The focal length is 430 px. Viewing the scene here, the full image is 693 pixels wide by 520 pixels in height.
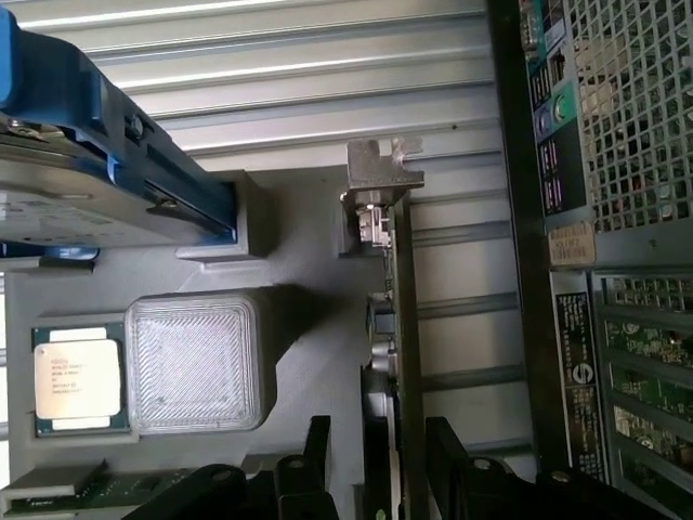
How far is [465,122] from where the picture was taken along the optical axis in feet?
0.75

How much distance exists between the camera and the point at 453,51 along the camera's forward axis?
0.758ft

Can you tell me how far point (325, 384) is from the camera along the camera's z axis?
0.22m

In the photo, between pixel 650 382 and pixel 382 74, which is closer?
pixel 650 382

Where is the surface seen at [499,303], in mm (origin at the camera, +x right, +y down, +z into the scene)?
(82, 21, 226)

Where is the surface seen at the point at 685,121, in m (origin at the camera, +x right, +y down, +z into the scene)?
(0.099, -0.042, 0.122)

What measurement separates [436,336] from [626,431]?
96 millimetres

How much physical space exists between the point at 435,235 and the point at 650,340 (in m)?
0.11

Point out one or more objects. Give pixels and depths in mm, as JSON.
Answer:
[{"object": "gpu", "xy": [407, 314], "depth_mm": 140}, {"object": "grey holder", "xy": [292, 248], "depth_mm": 223}, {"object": "processor chip", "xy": [74, 380], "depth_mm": 205}, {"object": "hard drive", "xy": [65, 174], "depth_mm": 96}]

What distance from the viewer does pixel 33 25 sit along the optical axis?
0.24 m

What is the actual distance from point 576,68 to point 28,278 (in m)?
0.28

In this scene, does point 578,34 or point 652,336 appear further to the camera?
point 652,336

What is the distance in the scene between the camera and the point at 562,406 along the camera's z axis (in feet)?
0.68

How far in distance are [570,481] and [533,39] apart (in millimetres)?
193

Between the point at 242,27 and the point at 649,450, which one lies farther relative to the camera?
the point at 242,27

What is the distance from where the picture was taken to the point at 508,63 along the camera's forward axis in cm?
21.4

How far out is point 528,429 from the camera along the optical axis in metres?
0.22

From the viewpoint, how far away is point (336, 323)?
0.728 feet
